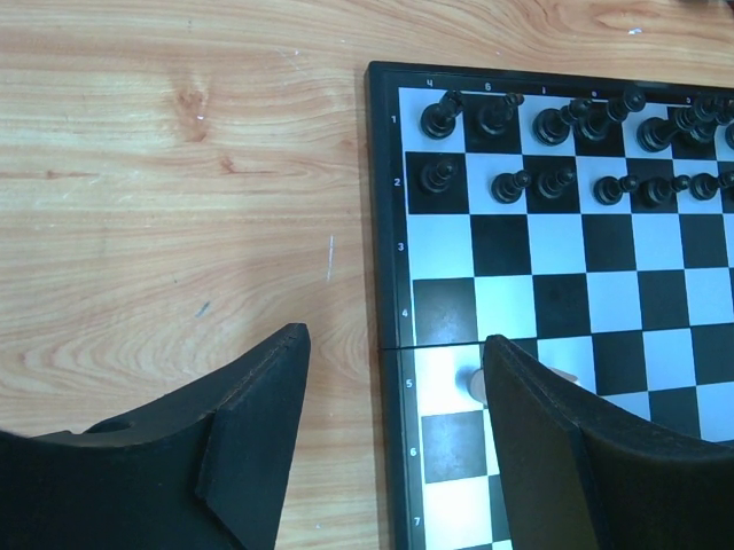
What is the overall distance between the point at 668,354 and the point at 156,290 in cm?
26.2

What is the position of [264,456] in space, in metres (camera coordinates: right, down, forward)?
(-0.021, 0.037, 0.103)

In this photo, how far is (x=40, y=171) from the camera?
0.227 metres

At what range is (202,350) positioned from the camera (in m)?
0.232

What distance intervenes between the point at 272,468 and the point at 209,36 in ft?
0.714

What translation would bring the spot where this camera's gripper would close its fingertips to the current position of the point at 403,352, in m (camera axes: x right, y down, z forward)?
(0.009, 0.016, 0.083)

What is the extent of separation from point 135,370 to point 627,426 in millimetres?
209

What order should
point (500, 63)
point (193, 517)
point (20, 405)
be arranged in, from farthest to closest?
point (500, 63) → point (20, 405) → point (193, 517)

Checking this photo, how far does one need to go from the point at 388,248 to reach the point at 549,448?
0.163 metres

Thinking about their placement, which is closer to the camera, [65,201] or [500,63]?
[65,201]

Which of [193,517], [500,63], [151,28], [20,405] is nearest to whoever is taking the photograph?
[193,517]

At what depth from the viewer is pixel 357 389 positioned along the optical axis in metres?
0.242

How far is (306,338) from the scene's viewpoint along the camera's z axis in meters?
0.146

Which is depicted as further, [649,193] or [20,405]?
[649,193]

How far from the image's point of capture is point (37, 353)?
219 mm

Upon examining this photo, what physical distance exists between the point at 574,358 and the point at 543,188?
0.088m

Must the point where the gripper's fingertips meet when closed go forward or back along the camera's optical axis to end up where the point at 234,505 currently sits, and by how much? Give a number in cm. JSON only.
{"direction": "back", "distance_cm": 6.4}

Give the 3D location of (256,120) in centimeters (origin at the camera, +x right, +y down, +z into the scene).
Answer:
(-5.4, -7.6, 24.7)

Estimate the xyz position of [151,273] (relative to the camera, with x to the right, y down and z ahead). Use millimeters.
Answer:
(-98, -1, 231)

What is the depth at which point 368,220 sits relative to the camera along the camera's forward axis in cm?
25.2

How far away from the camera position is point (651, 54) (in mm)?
295

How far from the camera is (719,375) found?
0.857 ft

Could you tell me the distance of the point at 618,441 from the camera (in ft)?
0.216

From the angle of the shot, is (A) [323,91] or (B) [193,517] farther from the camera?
(A) [323,91]

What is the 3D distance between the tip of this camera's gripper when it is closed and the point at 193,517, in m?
0.087

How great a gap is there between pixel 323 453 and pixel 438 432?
0.182 feet

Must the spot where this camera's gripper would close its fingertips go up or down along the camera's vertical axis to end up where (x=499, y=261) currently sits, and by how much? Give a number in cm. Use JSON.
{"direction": "up", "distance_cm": 2.7}
